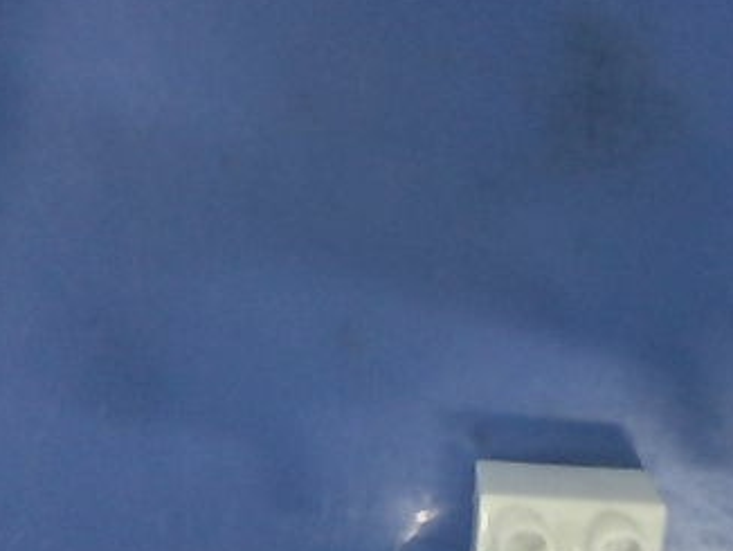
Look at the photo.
What depth would a depth sensor at the camera report for the point at (151, 459)? Use centimeters.
21 cm.

distance from camera to the point at (82, 504)? Use centimeters.
21 cm.

What's the z-distance of the point at (522, 282) from the camera? Use centimeters.
19 cm.

